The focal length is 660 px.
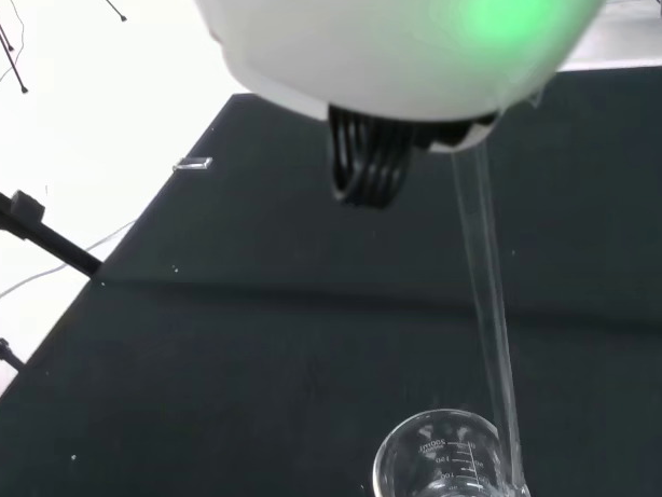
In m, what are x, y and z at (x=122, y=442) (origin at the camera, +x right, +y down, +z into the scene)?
(-0.154, 0.144, 0.492)

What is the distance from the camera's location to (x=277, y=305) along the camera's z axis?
1.820 feet

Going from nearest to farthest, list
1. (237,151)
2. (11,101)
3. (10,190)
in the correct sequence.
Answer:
(237,151) → (10,190) → (11,101)

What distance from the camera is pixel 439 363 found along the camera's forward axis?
47.1cm

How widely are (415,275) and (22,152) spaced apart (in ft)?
7.899

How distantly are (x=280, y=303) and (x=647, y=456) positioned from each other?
0.959 feet

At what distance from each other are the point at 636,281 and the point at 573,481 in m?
0.165

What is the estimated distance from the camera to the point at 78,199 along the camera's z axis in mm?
2199

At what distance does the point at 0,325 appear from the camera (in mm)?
1840

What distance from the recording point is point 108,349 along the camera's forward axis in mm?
568

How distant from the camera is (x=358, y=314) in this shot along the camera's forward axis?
1.721 feet

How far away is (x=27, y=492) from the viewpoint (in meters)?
0.481

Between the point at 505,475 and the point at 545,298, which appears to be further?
the point at 545,298

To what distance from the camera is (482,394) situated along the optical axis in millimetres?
445

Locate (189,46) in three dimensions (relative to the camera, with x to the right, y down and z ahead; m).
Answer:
(-0.620, -0.884, 2.903)

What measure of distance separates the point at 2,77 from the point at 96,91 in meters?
0.717

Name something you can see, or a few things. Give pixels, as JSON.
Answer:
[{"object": "rod", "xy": [486, 291]}]

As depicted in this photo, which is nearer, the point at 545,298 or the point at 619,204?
the point at 545,298
